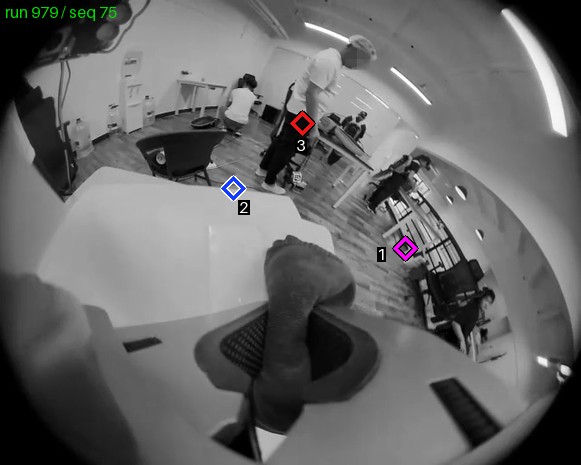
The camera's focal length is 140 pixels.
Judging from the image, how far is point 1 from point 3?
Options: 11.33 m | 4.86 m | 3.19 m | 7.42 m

3.19 m

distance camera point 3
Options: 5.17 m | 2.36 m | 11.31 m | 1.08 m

1.08 m

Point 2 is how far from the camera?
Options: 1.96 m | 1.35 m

1.35 m

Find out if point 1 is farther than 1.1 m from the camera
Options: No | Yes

Yes

